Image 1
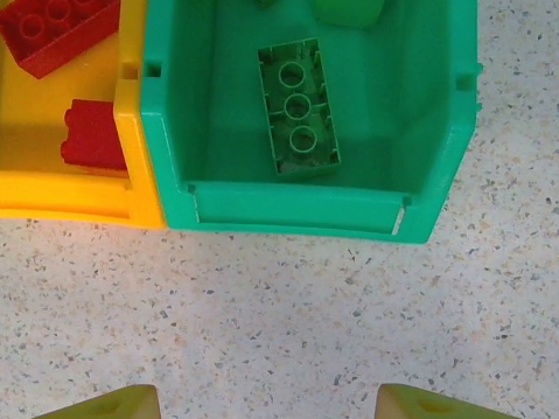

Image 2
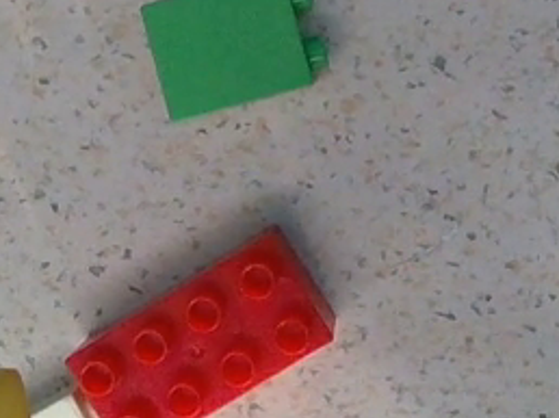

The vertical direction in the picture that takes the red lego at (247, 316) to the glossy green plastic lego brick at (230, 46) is up.
